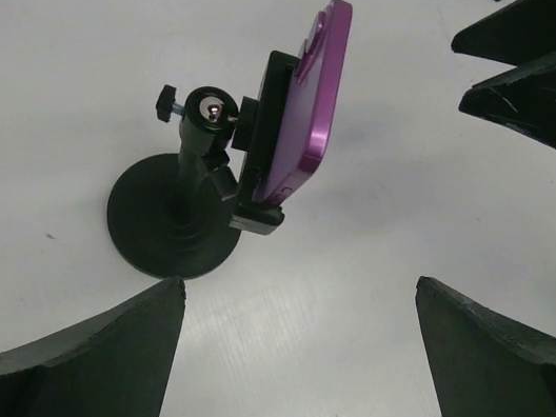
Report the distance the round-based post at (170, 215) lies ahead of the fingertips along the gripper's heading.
Approximately 0.151 m
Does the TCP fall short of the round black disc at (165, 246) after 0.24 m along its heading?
Nope
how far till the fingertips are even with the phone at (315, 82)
Approximately 0.058 m
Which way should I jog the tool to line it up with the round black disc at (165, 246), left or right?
Left
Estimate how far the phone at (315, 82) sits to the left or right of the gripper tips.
0.005 m right
